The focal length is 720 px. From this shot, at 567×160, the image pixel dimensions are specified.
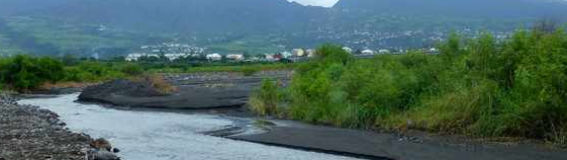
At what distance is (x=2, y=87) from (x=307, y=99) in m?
43.8

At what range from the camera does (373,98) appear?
33098 millimetres

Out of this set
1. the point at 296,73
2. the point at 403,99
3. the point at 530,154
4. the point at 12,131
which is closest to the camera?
the point at 530,154

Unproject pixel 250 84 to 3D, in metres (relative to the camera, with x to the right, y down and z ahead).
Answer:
(-3.45, 0.47, 74.02)

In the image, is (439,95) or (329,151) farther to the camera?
(439,95)

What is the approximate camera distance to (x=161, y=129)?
33.0 m

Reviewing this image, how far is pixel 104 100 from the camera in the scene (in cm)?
5269

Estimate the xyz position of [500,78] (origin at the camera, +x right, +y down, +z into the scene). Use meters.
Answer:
(8.57, -0.06, 28.46)

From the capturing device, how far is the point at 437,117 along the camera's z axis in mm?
28615

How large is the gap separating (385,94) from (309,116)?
4346 millimetres

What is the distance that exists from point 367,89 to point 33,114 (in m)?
17.5

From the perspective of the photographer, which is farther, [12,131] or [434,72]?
[434,72]

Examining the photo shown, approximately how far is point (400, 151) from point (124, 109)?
26.9 meters

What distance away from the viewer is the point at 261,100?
4022 centimetres

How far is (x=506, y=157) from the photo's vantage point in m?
21.9

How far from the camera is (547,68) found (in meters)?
25.7

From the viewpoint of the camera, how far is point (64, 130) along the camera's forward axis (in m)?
29.2

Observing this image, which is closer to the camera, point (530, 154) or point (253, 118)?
point (530, 154)

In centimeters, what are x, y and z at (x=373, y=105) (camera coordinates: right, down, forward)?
(411, 118, 3284)

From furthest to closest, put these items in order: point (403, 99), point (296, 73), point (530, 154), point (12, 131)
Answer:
point (296, 73), point (403, 99), point (12, 131), point (530, 154)

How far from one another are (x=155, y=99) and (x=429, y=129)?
26.2 meters

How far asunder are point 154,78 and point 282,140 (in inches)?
1515

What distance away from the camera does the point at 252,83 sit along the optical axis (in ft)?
253
